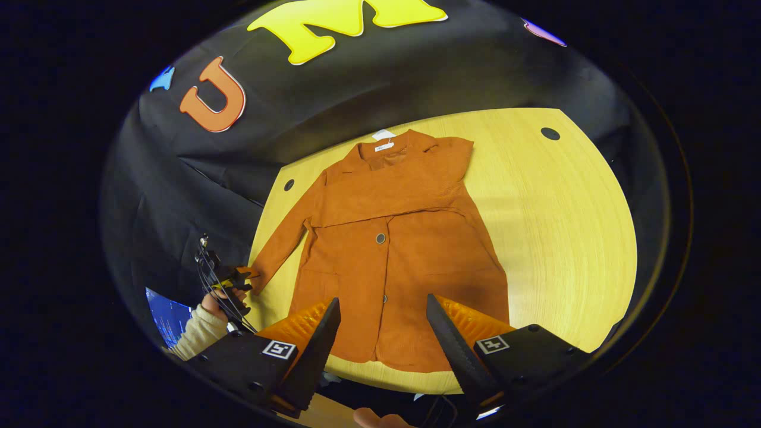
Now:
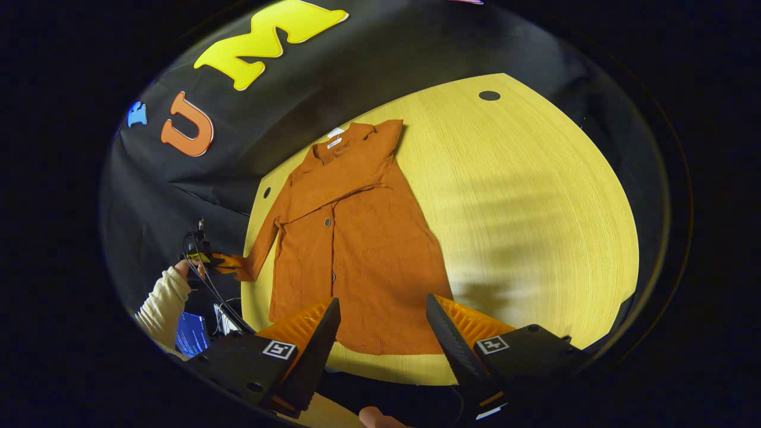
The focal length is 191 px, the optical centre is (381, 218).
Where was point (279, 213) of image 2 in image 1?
[310, 213]
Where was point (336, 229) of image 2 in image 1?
[392, 248]
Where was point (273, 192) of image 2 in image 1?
[299, 186]
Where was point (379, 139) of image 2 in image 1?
[447, 157]
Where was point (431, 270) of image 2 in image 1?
[496, 301]
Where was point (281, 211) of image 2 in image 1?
[313, 212]
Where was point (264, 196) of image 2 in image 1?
[285, 188]
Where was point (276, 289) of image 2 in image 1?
[299, 300]
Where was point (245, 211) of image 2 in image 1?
[258, 201]
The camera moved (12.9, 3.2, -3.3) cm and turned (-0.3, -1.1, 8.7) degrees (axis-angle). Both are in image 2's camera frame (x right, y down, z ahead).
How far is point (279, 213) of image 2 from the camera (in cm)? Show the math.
In image 1: (310, 213)
Lens distortion: too large to triangulate
Depth ≈ 53.3 cm
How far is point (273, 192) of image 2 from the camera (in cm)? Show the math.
In image 1: (299, 186)
Lens distortion: too large to triangulate
Depth ≈ 66.2 cm
